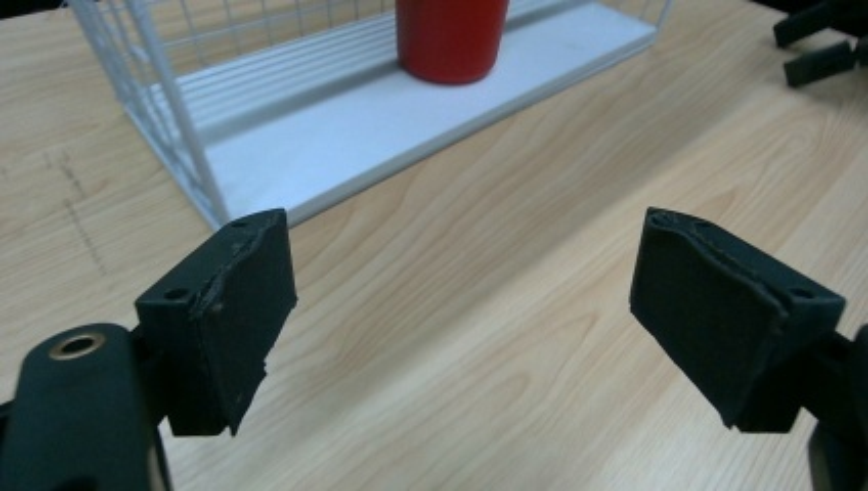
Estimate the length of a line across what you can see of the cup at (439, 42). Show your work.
True span ≈ 7.0 cm
Edge pixels: (398, 42), (498, 42)
Span in the image = 498 - 398 = 100 px
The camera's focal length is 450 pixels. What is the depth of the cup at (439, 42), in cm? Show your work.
Distance from the camera = focal length · true span / span in the image = 450 · 7.0 / 100 = 31.5 cm
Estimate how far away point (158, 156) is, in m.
0.267
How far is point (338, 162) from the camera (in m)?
0.259
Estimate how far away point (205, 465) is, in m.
0.165
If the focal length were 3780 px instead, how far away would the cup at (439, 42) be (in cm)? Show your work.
Distance from the camera = focal length · true span / span in the image = 3780 · 7.0 / 100 = 264.6 cm
